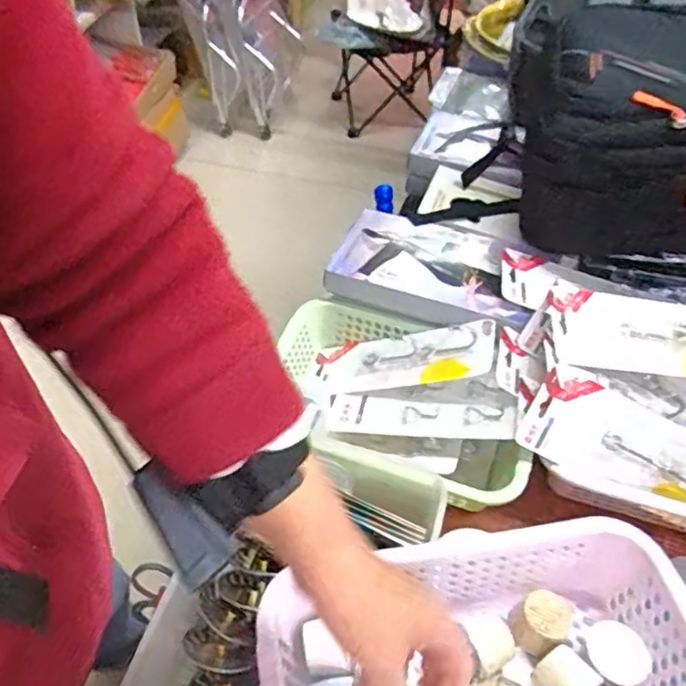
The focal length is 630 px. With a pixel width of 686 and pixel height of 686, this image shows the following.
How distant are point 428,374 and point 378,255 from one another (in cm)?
18.1

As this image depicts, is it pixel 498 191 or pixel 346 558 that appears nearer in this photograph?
pixel 346 558

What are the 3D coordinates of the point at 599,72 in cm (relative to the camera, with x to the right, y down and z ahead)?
(28.4, -30.2, 71.8)

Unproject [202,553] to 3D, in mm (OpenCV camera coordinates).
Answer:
(-75, 112, 334)

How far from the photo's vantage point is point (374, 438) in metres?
0.724

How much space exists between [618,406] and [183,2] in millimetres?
1907

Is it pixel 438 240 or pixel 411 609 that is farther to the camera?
pixel 438 240

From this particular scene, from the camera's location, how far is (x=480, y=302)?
30.58 inches

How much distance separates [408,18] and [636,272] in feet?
5.023

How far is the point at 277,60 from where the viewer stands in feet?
7.496

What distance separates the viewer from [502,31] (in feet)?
4.531

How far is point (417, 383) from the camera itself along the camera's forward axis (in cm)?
74.3

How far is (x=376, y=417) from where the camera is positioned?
2.430 ft

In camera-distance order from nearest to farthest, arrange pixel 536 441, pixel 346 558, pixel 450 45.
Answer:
1. pixel 346 558
2. pixel 536 441
3. pixel 450 45

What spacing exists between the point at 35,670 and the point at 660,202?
0.800 meters

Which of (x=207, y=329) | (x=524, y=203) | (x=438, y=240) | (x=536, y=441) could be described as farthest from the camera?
(x=524, y=203)

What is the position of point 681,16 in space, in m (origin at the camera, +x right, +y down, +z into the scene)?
(0.431, -0.417, 0.830)

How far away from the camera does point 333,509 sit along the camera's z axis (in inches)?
13.61

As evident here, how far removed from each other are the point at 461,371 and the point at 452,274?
14.5cm

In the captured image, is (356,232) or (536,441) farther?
(356,232)

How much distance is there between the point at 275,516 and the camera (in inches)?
13.36

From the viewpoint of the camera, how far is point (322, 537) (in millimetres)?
340

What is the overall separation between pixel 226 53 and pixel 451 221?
1.503 meters
